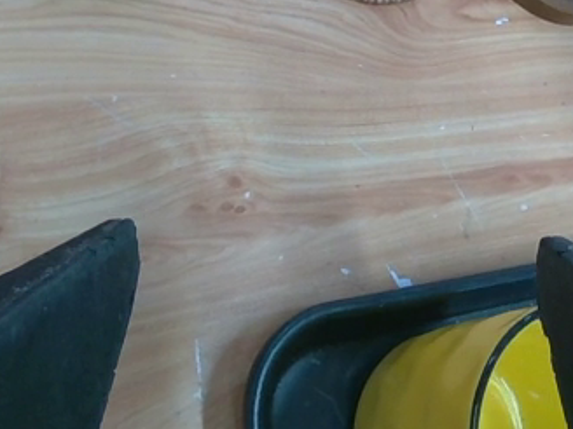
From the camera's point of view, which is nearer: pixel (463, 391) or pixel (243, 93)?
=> Pixel (463, 391)
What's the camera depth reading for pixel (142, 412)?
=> 0.243 m
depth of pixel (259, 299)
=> 0.268 m
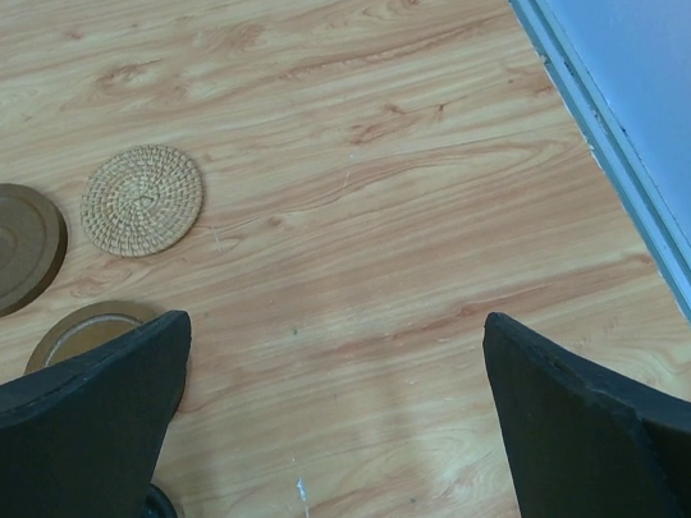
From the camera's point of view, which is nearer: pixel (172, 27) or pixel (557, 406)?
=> Pixel (557, 406)
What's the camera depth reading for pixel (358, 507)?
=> 0.313 m
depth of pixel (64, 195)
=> 0.406 m
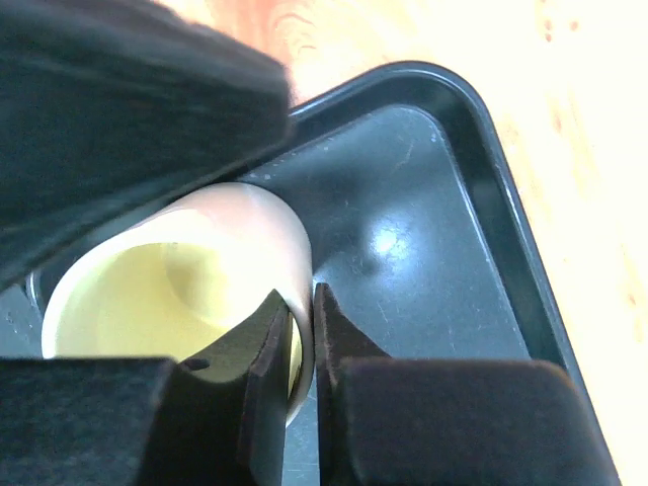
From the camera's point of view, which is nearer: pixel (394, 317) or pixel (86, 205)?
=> Pixel (86, 205)
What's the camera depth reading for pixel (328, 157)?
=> 0.195 m
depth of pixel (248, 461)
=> 0.063 m
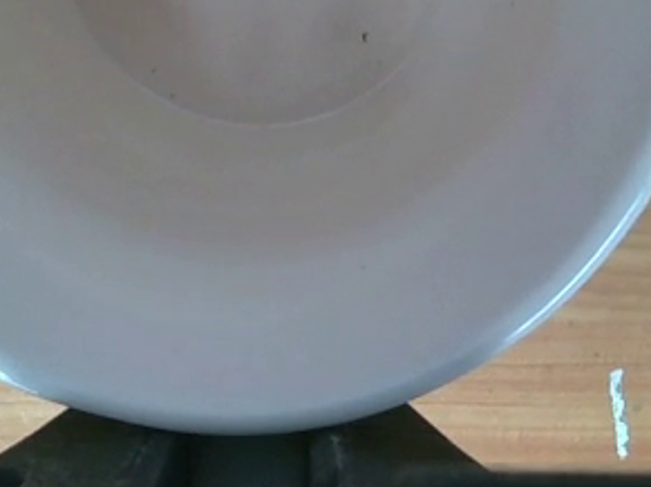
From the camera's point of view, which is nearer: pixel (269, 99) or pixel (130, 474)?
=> Pixel (130, 474)
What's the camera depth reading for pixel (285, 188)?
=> 0.121 m
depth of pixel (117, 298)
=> 0.094 m
